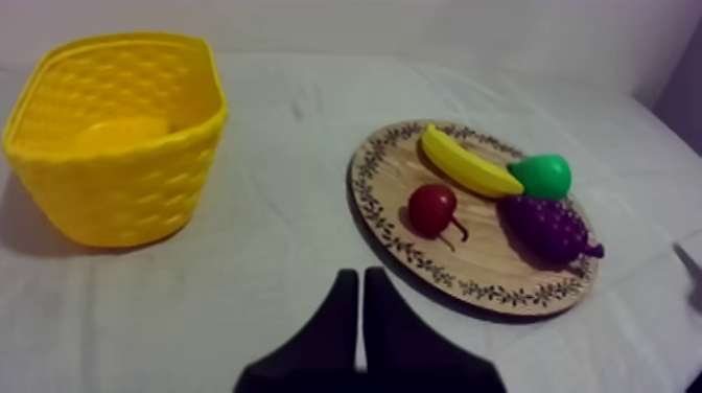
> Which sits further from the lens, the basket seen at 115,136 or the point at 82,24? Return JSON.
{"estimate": "point at 82,24"}
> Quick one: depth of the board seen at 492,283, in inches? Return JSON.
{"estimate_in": 14.4}
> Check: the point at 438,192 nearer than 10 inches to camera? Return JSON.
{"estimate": false}
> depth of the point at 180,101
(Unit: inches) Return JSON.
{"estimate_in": 17.1}
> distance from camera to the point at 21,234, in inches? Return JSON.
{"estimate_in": 11.3}
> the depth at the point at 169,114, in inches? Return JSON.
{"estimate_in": 17.5}
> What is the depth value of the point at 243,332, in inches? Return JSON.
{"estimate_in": 11.4}
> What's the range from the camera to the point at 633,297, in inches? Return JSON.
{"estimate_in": 15.9}
